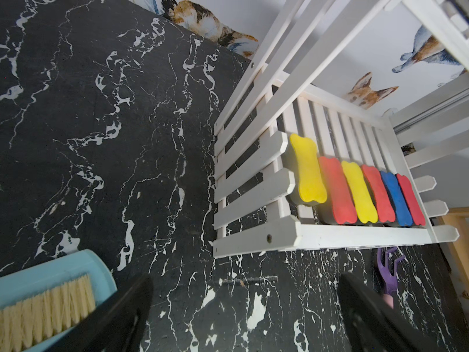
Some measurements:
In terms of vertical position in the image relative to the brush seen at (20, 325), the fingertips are further up.
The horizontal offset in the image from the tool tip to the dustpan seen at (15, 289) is 0.209 m left.
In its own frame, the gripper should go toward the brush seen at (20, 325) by 0.193 m left and 0.099 m down.
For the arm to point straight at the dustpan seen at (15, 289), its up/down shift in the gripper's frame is 0.081 m down.
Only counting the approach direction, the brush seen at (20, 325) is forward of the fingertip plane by 0.032 m.
